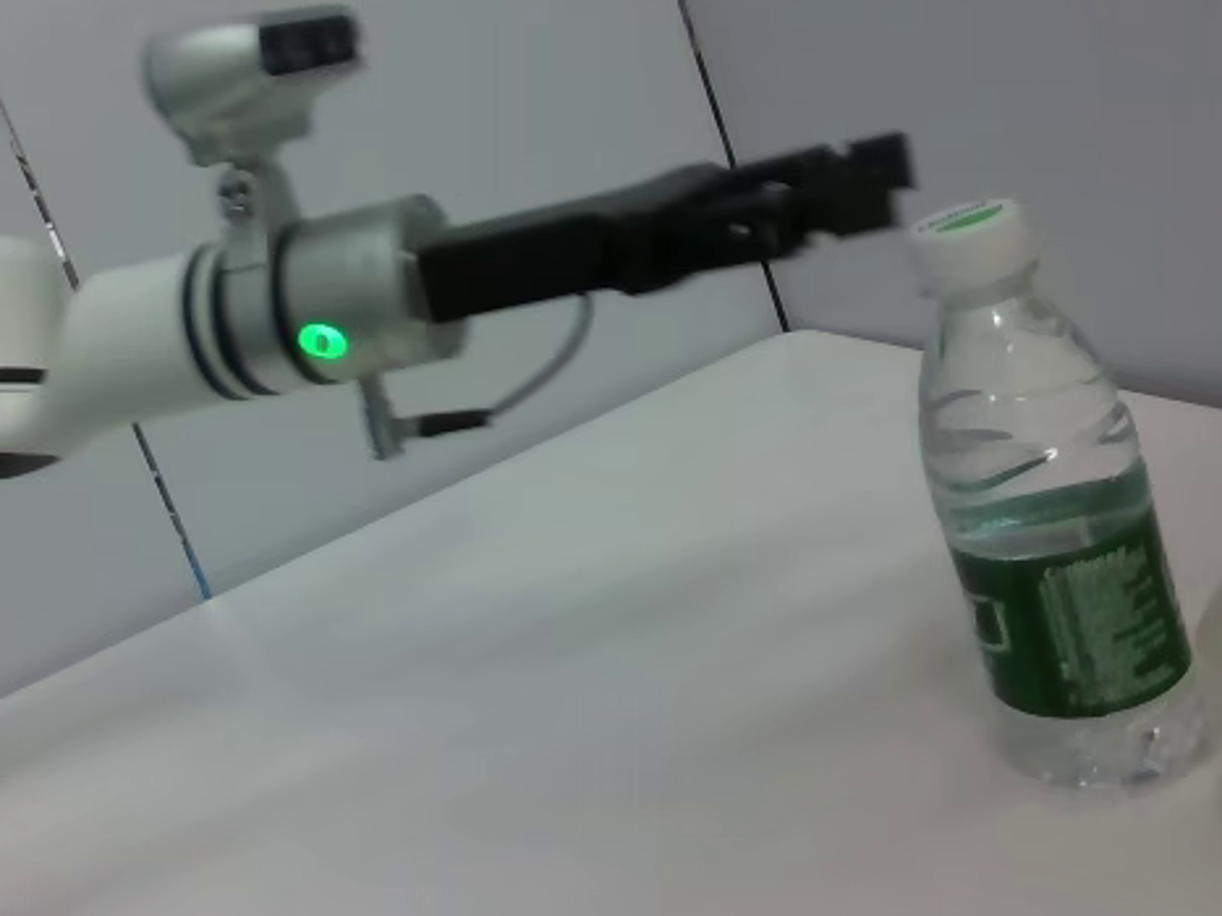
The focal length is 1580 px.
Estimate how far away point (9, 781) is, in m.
0.767
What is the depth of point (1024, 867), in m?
0.463
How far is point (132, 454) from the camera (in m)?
0.879
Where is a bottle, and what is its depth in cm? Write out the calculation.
Location: (1027, 427)
Edges: (969, 206), (1114, 784)
Span in pixels = √((1114 - 969)² + (784 - 206)²) = 596 px
Real span ≈ 17.9 cm
Depth = focal length × real span / span in pixels = 1580 × 17.9 / 596 = 47.5 cm
